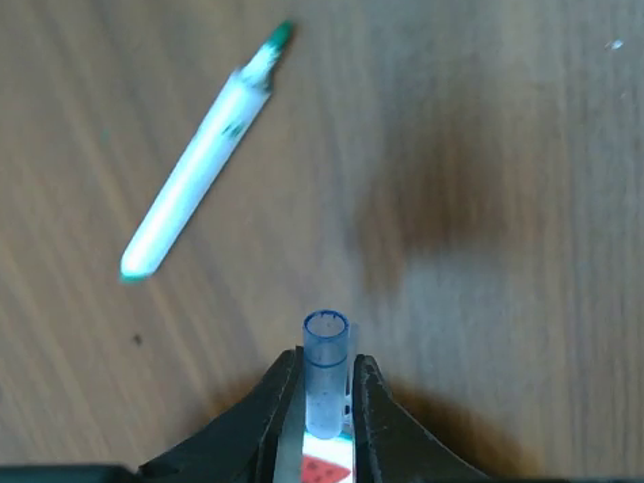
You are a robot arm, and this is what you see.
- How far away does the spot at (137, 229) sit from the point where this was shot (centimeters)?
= 19.9
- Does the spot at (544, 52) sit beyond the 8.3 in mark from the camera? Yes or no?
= no
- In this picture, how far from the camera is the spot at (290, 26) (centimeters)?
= 15.8
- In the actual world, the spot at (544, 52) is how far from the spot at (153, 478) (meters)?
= 0.135
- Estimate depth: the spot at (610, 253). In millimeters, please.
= 153
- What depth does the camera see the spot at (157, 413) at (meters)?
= 0.246
